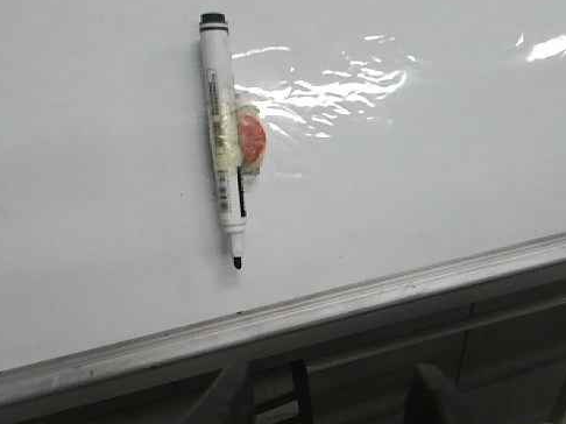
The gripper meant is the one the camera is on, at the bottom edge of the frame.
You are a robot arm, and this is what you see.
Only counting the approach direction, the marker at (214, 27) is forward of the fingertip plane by 21.4 cm.
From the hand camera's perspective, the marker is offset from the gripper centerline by 7.1 cm up.
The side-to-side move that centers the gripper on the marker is 5.5 cm to the left.
